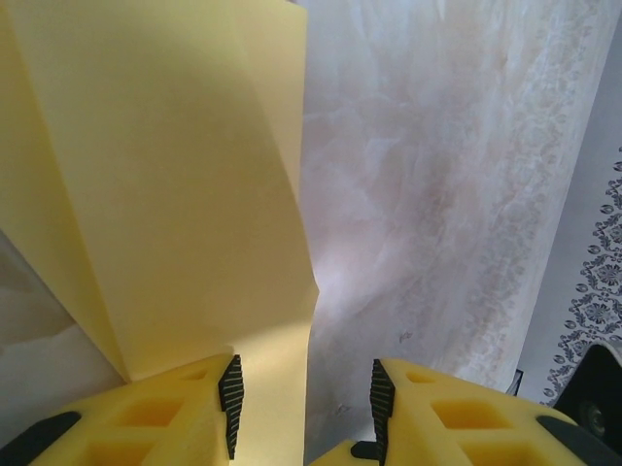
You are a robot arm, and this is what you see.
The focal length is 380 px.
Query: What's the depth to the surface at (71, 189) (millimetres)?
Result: Approximately 64 mm.
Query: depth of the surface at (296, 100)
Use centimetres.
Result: Roughly 9.7 cm.
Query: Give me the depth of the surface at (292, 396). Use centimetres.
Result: 13.0 cm from the camera.
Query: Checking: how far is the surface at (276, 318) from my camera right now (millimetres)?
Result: Approximately 113 mm.
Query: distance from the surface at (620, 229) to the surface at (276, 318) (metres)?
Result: Straight line: 0.605 m.
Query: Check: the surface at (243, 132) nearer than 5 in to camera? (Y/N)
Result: Y
